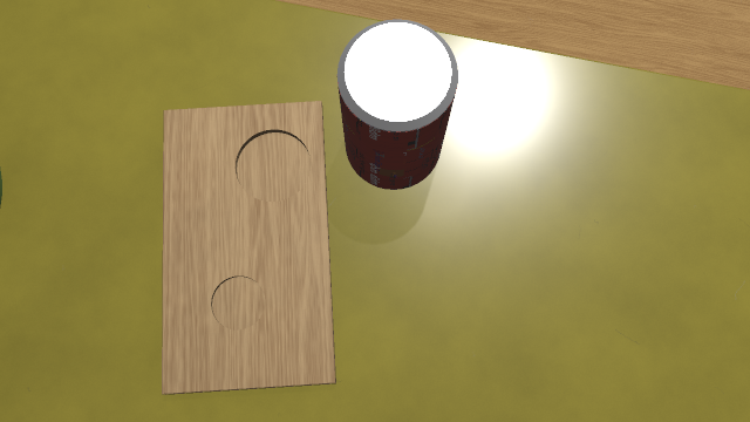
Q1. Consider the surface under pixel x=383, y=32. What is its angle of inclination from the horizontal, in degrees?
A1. 1

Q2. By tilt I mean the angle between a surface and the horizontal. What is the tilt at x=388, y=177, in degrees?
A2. 90

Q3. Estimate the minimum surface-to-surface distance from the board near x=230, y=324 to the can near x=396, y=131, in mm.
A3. 15

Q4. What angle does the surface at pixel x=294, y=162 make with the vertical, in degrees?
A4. 90

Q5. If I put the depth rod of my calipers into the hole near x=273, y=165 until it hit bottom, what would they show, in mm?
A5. 6

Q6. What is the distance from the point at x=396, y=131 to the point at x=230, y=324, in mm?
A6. 178

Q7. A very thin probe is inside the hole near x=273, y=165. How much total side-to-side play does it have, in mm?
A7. 51

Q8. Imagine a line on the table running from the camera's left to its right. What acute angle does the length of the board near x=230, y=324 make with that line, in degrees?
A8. 86

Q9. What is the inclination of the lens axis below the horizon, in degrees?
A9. 76

